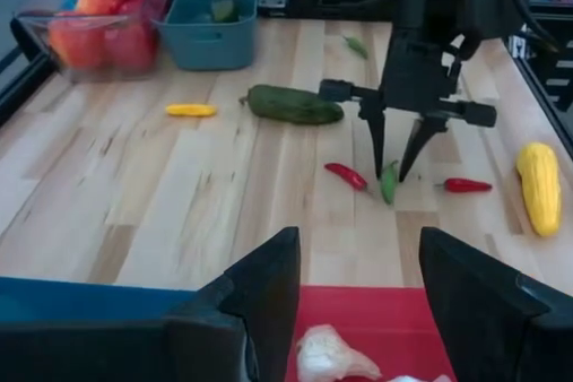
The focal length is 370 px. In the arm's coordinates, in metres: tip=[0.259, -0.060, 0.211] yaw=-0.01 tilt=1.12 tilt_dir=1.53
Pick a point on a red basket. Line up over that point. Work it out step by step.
Red basket: at (356, 337)
Where the gripper would land: below the image
Gap right in the image: about 0.026 m
Gap up in the image: about 0.053 m
Image right, in the arm's axes = (cos(yaw), sin(yaw)) = (cos(-0.01), sin(-0.01)) = (1.000, -0.010)
Image up, in the arm's axes = (-sin(yaw), cos(yaw)) = (0.010, 1.000)
Move = gap right * image right + gap up * image up = 0.026 * (1.000, -0.010) + 0.053 * (0.010, 1.000) = (0.027, 0.053) m
Target = tip + move = (0.259, -0.060) + (0.027, 0.053) = (0.286, -0.007) m
Length of the move = sqrt(0.027^2 + 0.053^2) = 0.059 m
Lined up before moving (within 0.02 m)? 0.059 >= 0.02, so no
